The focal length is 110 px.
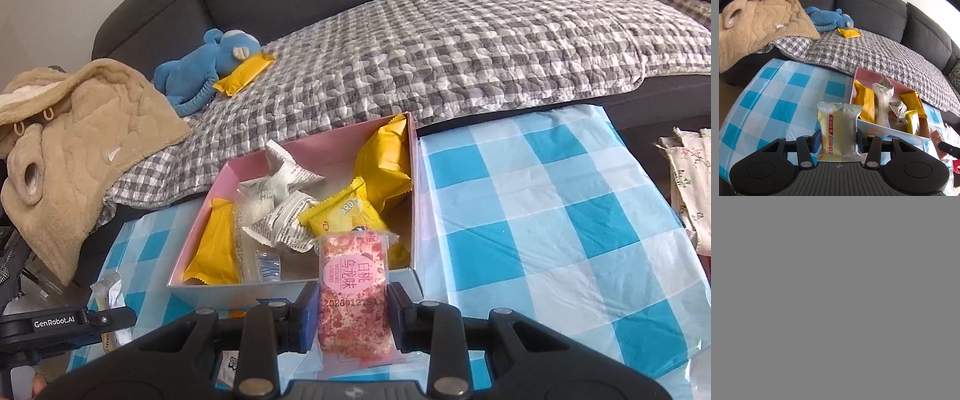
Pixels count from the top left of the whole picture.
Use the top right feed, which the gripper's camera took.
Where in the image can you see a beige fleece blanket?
[756,27]

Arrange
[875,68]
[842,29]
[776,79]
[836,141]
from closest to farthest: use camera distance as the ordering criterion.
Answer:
[836,141] → [776,79] → [875,68] → [842,29]

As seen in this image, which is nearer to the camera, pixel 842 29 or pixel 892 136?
pixel 892 136

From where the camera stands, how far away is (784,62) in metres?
0.34

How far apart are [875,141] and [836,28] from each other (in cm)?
62.3

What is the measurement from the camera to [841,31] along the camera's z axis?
46.8cm

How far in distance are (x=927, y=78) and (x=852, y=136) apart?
501mm

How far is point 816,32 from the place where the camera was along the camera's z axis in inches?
17.04

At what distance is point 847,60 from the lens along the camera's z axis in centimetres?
36.8

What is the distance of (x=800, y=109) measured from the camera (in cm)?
25.8

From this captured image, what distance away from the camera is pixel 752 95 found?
241mm

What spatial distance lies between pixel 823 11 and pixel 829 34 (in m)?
0.19

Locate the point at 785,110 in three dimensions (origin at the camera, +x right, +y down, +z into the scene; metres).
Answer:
(-0.128, 0.015, 0.245)

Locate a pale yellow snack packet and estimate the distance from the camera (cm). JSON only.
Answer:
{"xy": [838, 131], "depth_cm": 13.9}

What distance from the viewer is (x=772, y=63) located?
12.96 inches

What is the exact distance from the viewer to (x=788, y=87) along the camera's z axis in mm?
287

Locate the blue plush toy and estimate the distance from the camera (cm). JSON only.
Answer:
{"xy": [827, 18], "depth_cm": 48.3}

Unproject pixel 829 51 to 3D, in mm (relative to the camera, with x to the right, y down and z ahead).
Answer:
(-36, -190, 370)

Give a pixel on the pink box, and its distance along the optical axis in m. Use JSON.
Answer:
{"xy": [871, 75], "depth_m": 0.353}

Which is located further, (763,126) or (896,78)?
(896,78)

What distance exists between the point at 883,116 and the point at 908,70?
28.0 centimetres
